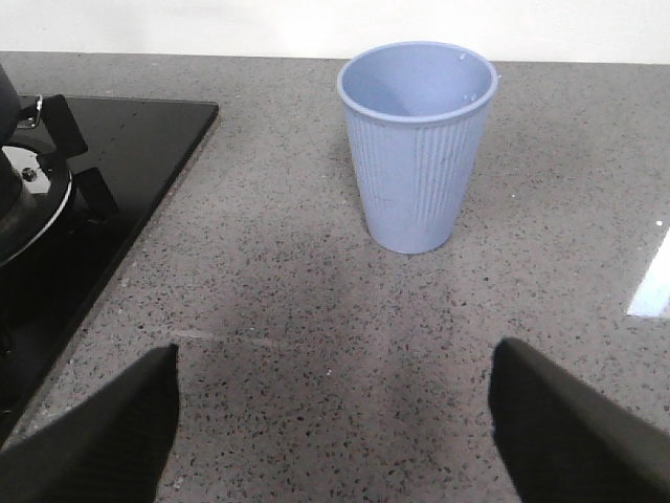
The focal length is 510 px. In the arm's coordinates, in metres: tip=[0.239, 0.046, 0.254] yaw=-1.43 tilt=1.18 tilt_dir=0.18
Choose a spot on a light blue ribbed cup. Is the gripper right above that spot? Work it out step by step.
Light blue ribbed cup: at (415, 96)
Where the gripper would land: below the picture
Offset right in the picture ~ 0.046 m
Offset up in the picture ~ 0.226 m
Picture right, in the arm's axes = (cos(yaw), sin(yaw)) = (cos(-1.43), sin(-1.43)) = (0.140, -0.990)
Picture up, in the arm's axes = (-sin(yaw), cos(yaw)) = (0.990, 0.140)
Move = offset right * picture right + offset up * picture up = 0.046 * (0.140, -0.990) + 0.226 * (0.990, 0.140) = (0.230, -0.014) m
Goal = tip + move = (0.239, 0.046) + (0.230, -0.014) = (0.469, 0.032) m
Distance to move = sqrt(0.230**2 + (-0.014)**2) = 0.230 m
Lined up (within 0.02 m)? 0.230 >= 0.02, so no
